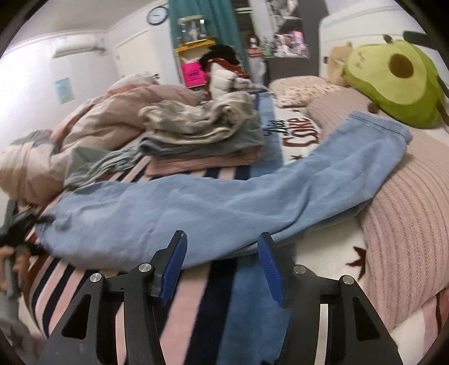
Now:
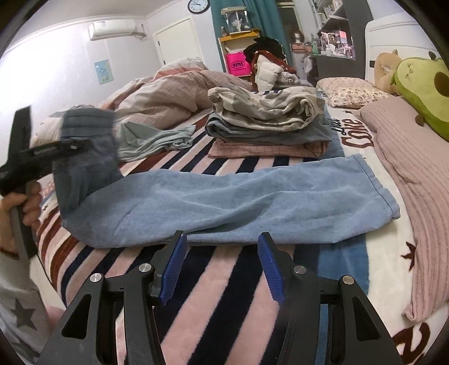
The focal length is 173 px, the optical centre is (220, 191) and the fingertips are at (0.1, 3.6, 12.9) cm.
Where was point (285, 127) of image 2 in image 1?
[210, 139]
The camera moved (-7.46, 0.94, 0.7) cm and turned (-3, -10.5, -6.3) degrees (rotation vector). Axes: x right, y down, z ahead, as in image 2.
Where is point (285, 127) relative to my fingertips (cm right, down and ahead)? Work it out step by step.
In image 1: (210, 139)
Lens distortion: too large to triangulate
Depth ≈ 30.6 cm
Right of the camera ≈ 12.7 cm
Down from the camera ≈ -12.4 cm
Offset = (right, down, depth) − fingertips = (12.7, -12.4, 30.6) − (0.1, 3.6, 12.9) = (12.6, -16.0, 17.7) cm
Is that point where the fingertips would close? no
